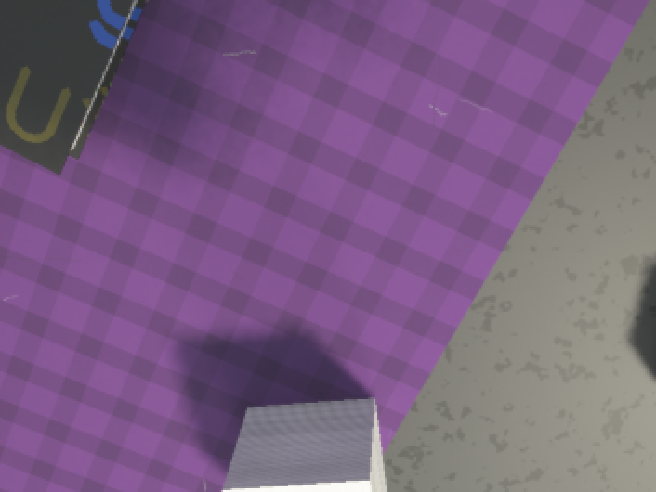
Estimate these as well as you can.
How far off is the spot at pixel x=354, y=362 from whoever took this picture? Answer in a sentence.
The depth is 18.9 cm.

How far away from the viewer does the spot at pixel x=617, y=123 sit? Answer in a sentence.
It's 16.4 cm away.

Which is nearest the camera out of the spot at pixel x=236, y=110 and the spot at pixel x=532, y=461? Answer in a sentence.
The spot at pixel x=236, y=110 is nearer the lens.

